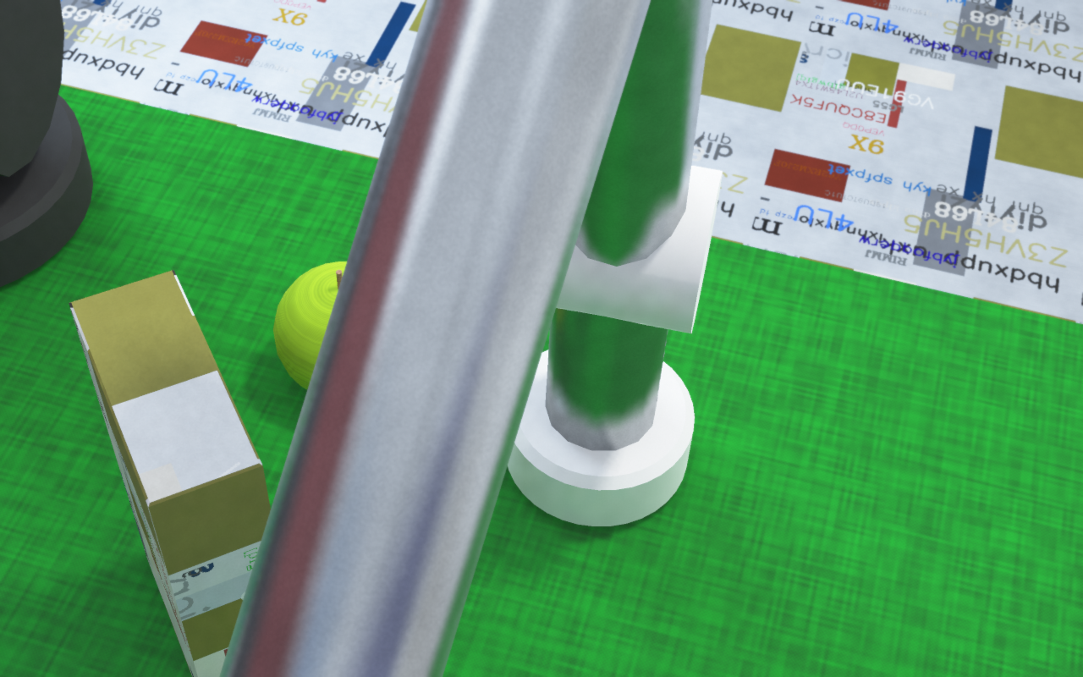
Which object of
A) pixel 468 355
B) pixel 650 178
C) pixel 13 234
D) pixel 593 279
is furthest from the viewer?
pixel 13 234

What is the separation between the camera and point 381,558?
31.3 centimetres

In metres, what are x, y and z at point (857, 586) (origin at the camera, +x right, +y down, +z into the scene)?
(0.130, 0.102, 0.635)

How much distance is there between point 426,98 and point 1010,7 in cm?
172.6

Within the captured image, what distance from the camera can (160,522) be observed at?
0.467 meters

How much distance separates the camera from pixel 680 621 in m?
0.622

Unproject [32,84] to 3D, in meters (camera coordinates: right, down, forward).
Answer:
(-0.229, -0.115, 0.695)

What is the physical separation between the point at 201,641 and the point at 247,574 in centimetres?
3.6

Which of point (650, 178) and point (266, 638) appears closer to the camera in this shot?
point (266, 638)

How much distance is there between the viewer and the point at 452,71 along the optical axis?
1.035 ft

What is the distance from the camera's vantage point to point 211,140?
0.791 metres

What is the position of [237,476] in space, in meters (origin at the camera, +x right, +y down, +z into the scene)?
(-0.092, 0.042, 0.468)

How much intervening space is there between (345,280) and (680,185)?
207 millimetres

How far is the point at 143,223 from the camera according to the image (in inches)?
29.60

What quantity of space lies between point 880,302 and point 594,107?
442mm

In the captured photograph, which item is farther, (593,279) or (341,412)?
(593,279)

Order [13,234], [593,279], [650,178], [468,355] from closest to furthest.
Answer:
[468,355], [650,178], [593,279], [13,234]

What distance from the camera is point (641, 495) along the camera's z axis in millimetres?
634

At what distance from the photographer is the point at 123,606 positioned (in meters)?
0.618

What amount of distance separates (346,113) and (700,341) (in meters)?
1.087

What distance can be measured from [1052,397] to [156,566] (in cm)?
40.3

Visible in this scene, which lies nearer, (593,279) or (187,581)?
(187,581)

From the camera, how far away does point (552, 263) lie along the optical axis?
0.323 metres
